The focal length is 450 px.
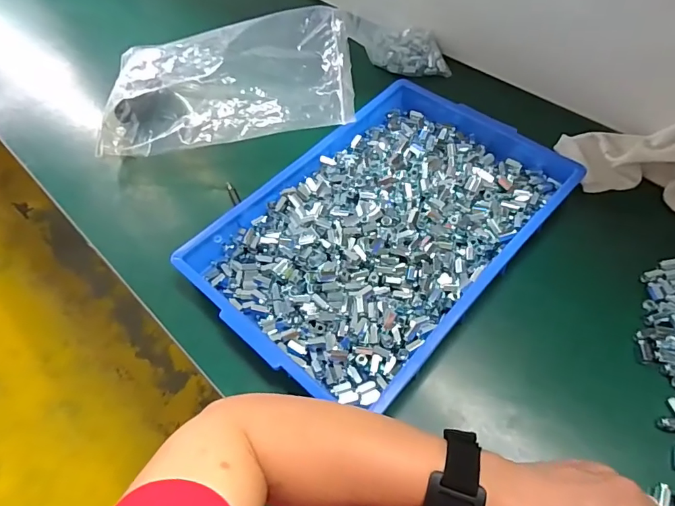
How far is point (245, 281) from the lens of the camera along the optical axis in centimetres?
52.9

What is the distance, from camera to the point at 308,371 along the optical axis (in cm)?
46.1

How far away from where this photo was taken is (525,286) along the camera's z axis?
52.1 cm

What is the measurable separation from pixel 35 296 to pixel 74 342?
0.829 ft

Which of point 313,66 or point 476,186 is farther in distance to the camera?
point 313,66

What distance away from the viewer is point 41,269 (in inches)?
62.64

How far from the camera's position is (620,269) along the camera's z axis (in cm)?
52.4

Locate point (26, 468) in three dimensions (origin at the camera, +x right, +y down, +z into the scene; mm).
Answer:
(-854, 590, 1248)

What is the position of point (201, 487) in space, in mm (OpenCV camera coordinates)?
(-74, 128, 248)

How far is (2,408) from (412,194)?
137.3 cm

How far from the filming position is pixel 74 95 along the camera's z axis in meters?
1.857

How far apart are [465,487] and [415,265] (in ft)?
0.896

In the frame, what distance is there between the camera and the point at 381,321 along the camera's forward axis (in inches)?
18.51

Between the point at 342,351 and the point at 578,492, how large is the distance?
0.783ft

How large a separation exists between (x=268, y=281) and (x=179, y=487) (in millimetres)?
290

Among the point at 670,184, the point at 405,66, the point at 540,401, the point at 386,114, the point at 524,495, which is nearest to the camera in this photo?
the point at 524,495

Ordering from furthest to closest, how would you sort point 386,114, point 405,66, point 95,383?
1. point 95,383
2. point 405,66
3. point 386,114

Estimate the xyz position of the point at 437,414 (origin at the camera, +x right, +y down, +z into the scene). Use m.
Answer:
(0.101, 0.163, 0.458)

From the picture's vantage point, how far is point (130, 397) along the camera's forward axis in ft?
4.465

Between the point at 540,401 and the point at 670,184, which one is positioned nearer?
the point at 540,401

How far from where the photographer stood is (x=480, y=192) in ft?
1.846

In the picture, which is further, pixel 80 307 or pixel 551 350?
pixel 80 307

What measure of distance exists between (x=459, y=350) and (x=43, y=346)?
133.3cm
